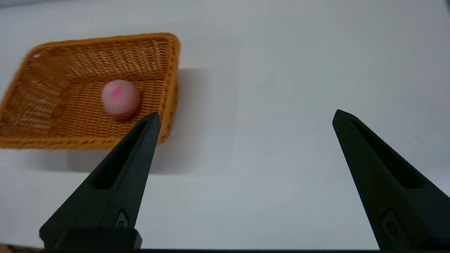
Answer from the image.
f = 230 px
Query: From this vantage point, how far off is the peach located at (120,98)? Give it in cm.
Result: approximately 36.5 centimetres
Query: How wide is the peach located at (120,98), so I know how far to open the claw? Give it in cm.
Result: approximately 6.3 centimetres
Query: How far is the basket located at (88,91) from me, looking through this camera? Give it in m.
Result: approximately 0.444 metres
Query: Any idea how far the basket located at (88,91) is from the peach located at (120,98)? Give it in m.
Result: approximately 0.130 metres
